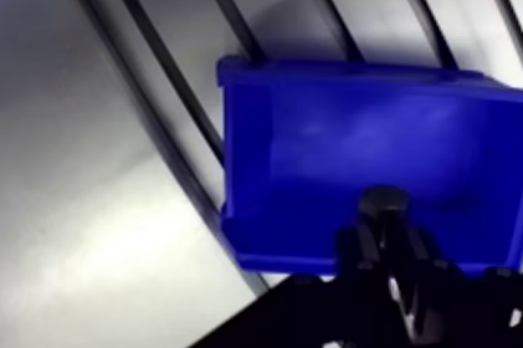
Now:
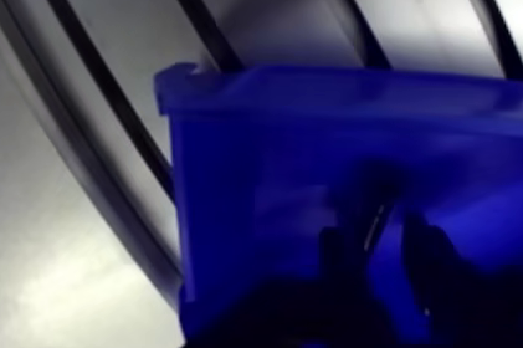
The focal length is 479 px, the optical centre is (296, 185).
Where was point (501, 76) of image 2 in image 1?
[438, 66]
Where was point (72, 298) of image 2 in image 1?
[130, 229]
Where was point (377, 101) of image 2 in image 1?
[352, 76]
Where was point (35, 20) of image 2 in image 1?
[116, 22]
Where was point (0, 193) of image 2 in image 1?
[81, 147]
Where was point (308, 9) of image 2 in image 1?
[310, 22]
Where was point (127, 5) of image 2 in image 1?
[188, 15]
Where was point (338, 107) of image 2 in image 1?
[331, 77]
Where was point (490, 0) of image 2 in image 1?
[430, 15]
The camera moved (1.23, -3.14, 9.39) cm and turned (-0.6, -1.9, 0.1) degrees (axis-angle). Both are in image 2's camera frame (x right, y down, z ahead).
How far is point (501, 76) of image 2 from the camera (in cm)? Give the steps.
Match in image 1: (438, 66)
Lens distortion: too large to triangulate
Estimated depth ≈ 17.6 cm
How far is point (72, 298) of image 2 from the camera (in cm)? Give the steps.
Match in image 1: (130, 229)
Lens distortion: too large to triangulate
Estimated depth ≈ 22.0 cm
